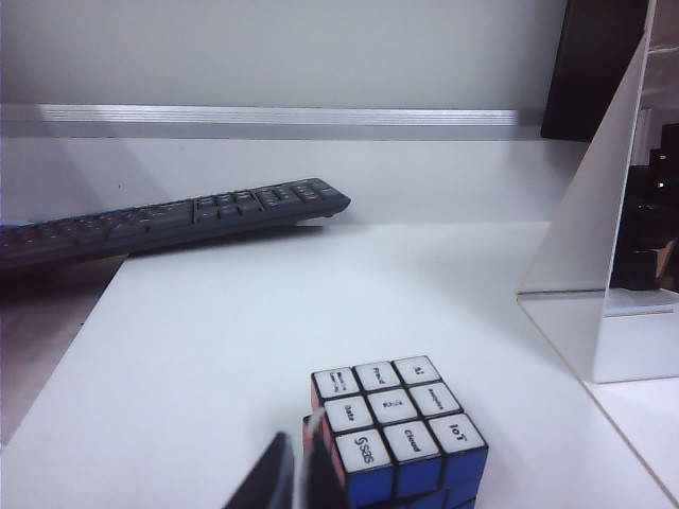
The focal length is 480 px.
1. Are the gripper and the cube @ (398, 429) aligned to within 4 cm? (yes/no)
No
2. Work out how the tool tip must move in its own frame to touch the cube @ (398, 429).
2.8 cm right / 6.8 cm down / 6.5 cm forward
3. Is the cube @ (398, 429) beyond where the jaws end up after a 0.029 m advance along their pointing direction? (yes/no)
Yes
